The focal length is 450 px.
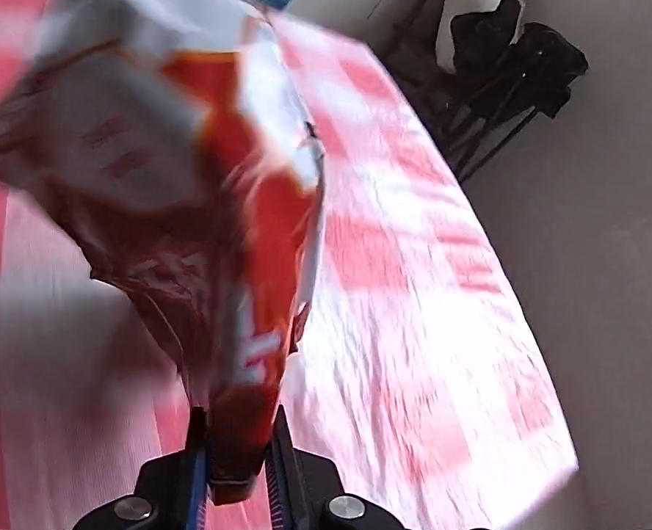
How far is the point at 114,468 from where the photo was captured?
0.131 metres

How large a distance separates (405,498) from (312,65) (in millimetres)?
370

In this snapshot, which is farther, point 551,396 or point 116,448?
point 551,396

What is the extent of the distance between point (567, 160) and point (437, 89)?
44.9 cm

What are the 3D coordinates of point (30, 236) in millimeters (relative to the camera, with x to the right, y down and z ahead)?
(-120, -14, 158)

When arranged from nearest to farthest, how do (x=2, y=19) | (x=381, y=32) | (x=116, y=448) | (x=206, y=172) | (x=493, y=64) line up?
1. (x=206, y=172)
2. (x=116, y=448)
3. (x=2, y=19)
4. (x=493, y=64)
5. (x=381, y=32)

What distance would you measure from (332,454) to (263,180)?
0.482 ft

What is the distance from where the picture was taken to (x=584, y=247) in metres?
1.142

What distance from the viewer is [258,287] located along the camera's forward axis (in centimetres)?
8.1

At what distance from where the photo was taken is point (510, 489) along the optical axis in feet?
0.801

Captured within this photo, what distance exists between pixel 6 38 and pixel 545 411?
1.514 feet

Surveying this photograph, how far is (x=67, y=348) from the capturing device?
0.145 metres

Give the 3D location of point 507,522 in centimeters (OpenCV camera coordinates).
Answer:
(11.9, 14.9, 22.8)

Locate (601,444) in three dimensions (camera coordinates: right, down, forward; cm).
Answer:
(83.4, 47.8, 106.9)

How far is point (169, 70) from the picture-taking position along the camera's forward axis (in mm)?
77

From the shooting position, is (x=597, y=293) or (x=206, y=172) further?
(x=597, y=293)

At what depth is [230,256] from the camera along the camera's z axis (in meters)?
0.078

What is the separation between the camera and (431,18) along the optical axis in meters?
1.363

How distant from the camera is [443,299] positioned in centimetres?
30.3

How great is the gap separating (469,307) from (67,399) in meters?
0.268

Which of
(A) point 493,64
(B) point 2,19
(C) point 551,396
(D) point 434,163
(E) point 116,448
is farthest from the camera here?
(A) point 493,64

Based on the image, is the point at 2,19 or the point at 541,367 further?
the point at 541,367

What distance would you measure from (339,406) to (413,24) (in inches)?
58.85
